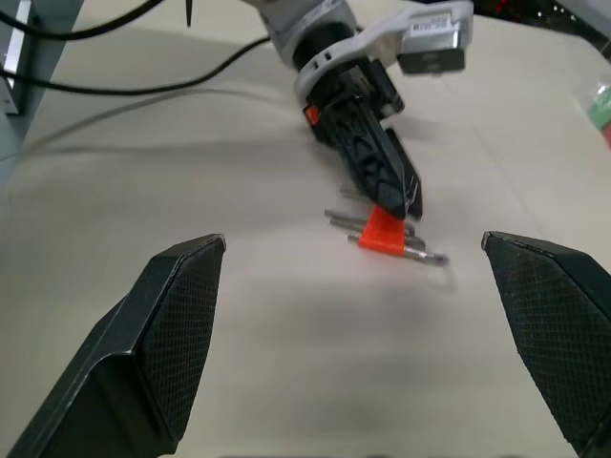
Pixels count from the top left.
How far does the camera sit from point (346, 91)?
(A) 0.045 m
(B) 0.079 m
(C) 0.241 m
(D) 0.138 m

(C) 0.241 m

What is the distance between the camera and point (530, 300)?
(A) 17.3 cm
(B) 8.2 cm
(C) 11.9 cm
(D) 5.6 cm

(B) 8.2 cm

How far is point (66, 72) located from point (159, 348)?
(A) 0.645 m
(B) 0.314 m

(B) 0.314 m

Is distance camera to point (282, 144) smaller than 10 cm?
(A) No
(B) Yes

(A) No

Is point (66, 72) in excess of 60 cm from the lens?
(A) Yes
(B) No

(B) No

